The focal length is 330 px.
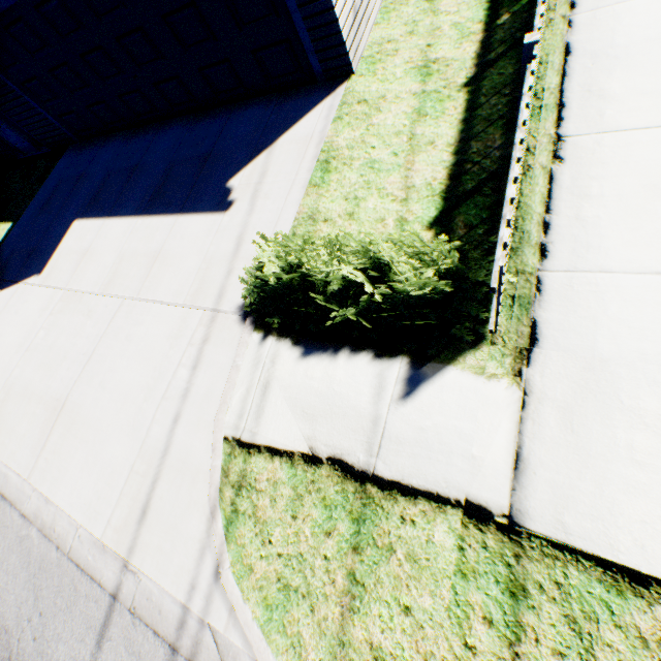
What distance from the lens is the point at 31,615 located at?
13.6 ft

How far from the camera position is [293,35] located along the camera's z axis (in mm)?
5809

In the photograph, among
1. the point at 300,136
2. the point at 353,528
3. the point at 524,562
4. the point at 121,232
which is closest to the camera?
the point at 524,562

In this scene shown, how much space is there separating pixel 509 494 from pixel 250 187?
5.87m

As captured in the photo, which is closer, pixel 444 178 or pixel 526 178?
pixel 526 178

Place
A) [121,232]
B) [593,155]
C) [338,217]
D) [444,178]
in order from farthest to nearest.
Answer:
1. [121,232]
2. [338,217]
3. [444,178]
4. [593,155]

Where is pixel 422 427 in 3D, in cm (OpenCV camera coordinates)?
(89, 93, 318)

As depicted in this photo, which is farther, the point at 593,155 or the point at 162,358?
the point at 162,358

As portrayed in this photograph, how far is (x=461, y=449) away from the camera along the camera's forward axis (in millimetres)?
2984

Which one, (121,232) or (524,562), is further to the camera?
(121,232)

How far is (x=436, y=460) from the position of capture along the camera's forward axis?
9.93 feet

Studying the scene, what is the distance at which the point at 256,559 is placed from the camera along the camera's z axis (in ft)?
10.8

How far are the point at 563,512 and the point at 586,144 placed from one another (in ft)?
12.5

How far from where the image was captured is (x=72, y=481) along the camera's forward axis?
477cm

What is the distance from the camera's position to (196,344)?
4906mm

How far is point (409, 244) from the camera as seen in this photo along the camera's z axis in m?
3.40

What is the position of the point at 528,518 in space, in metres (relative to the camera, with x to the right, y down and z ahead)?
(1.57, 1.49, 2.62)

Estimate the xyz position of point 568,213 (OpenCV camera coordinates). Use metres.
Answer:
(2.48, -1.22, 3.45)

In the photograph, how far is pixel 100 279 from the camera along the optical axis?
672cm

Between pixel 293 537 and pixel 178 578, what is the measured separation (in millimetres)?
1516

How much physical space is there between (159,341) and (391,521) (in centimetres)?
427

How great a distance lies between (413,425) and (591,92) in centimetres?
442

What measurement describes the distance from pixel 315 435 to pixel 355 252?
2077mm
